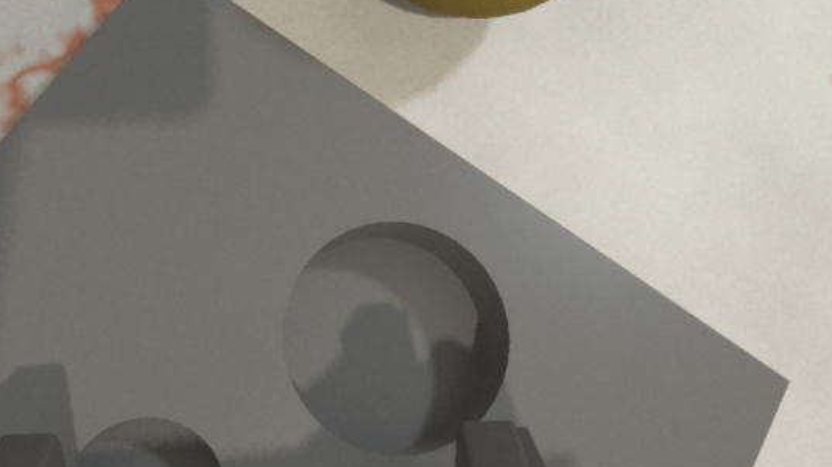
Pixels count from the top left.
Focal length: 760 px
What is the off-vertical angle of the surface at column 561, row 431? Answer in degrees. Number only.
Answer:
90
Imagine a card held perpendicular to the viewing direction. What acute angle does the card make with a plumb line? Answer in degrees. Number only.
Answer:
70
